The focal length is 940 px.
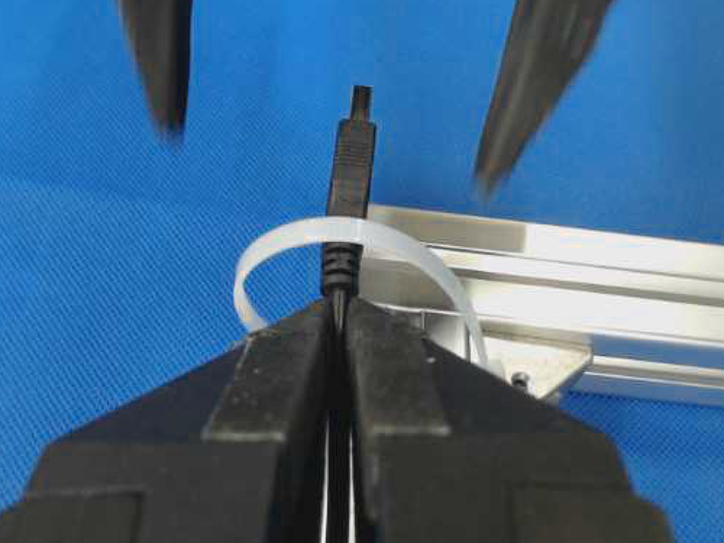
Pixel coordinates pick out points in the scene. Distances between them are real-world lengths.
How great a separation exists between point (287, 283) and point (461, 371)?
0.131m

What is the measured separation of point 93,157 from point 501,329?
124 millimetres

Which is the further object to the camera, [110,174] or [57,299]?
[110,174]

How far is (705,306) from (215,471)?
0.522 ft

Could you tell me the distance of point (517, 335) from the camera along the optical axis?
0.696 ft

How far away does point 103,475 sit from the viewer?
0.278 ft

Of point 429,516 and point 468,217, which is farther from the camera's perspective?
point 468,217

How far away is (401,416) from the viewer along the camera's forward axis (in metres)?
0.101

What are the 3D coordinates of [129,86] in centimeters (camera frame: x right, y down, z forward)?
(-6.8, -5.4, 27.6)

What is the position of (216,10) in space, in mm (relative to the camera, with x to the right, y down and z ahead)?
(-46, -83, 299)

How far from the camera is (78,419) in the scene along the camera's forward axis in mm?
214

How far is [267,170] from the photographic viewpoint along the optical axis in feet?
0.863

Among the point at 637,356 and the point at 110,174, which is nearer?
the point at 637,356

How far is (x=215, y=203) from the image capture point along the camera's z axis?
0.254m

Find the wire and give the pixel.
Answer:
(351,177)

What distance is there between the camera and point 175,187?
10.07 inches

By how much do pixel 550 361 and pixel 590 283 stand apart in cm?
2.2

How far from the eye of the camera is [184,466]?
0.087 metres
